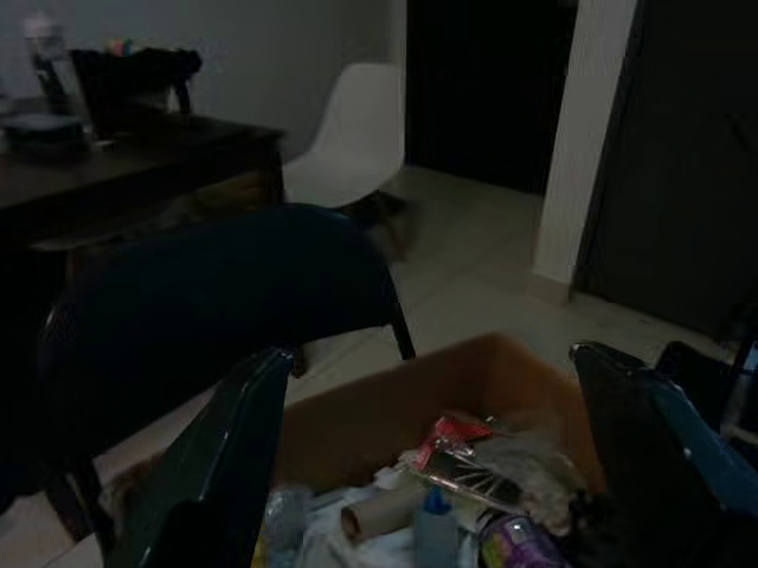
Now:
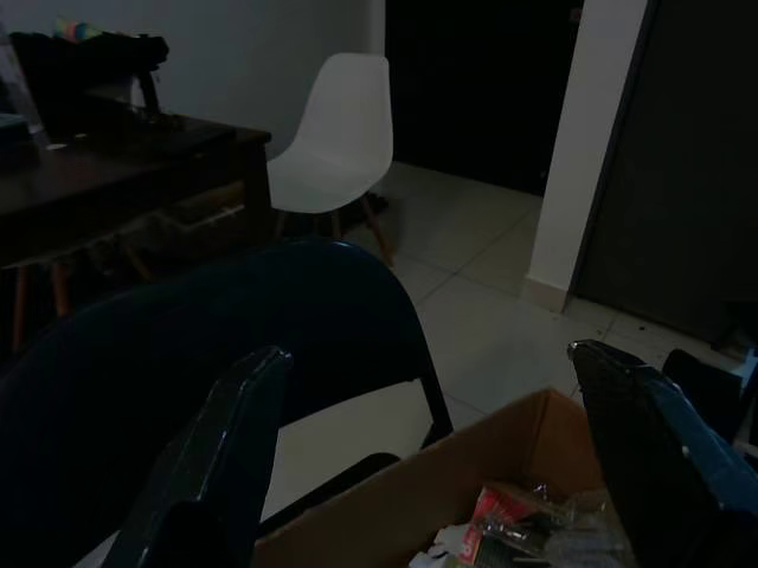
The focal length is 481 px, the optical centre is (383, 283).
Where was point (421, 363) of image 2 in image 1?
[392, 313]
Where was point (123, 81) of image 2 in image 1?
[162, 88]
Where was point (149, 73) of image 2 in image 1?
[184, 82]
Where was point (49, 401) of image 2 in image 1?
[92, 314]
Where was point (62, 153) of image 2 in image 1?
[108, 149]
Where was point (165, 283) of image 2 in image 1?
[181, 233]
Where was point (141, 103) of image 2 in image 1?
[176, 107]
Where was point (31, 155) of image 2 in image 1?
[83, 150]
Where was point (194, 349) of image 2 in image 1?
[202, 285]
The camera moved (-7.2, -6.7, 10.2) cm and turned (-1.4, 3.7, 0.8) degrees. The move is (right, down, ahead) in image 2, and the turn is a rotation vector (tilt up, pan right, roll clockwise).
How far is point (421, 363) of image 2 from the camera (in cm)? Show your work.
In image 1: (392, 313)
Lens distortion: small
Without the rotation = (392, 313) rotated by (1.4, -3.7, -0.8) degrees = (361, 301)
Parallax in y = 301 − 363 = -62 px
Pixels from centre = 301 − 283 = 18 px
Depth = (focal length × move down − pixels from centre × move ahead) ÷ parallax = (481 × (-6.7) − 18 × 10.2) ÷ (-62) = (-3222.7 − 183.6) ÷ (-62) = -3406.3 ÷ (-62) = 54.9 cm
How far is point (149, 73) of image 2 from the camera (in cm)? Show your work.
In image 1: (184, 82)
Lens distortion: small
Without the rotation = (184, 82) rotated by (1.4, -3.7, -0.8) degrees = (141, 65)
Parallax in x = 141 − 149 = -8 px, too small to triangulate
Depth ≈ 114.8 cm
